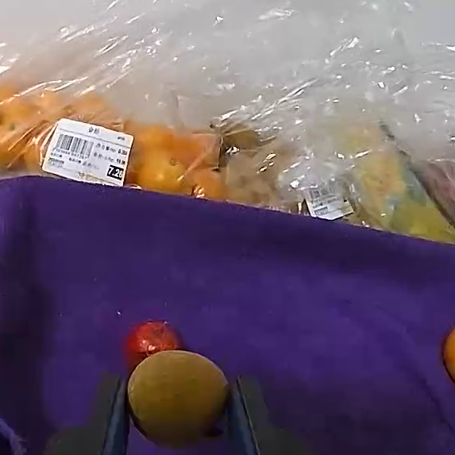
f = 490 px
Query: Is the small red fruit @ (x=150, y=337) to the right of the purple towel @ (x=303, y=287) or to the left of it, in the image? Return JSON.
Result: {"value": "left"}
Query: Does moving the purple towel @ (x=303, y=287) to where the brown-green kiwi is mean moving it farther from the camera or closer to the camera? Return JSON.
Result: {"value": "closer"}
Query: width of the brown-green kiwi less than 1 cm? Return JSON.
Result: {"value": false}
Query: Relative to the brown-green kiwi, is the small red fruit @ (x=150, y=337) closer to or farther from the camera? Return JSON.
Result: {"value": "farther"}
Query: The brown-green kiwi: which way does the purple towel @ (x=303, y=287) have to move to get there, right or left? Return JSON.
Result: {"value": "left"}
Query: Judging by the image, which way, down or up, should the brown-green kiwi go to reach the purple towel @ (x=303, y=287)? Return JSON.
Result: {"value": "up"}
